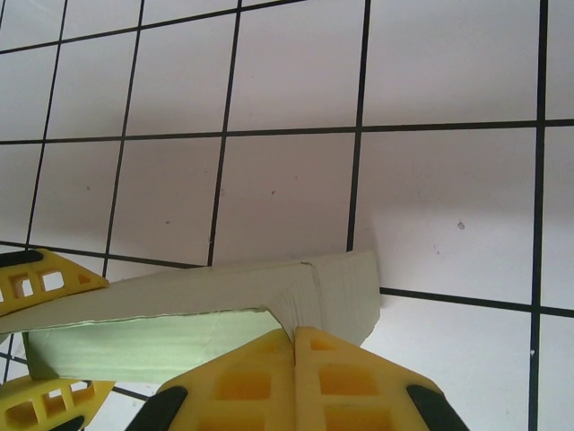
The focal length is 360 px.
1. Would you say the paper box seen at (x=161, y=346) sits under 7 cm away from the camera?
no
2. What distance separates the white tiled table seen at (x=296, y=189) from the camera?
23.9 cm
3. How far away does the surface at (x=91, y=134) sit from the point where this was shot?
31.5 cm
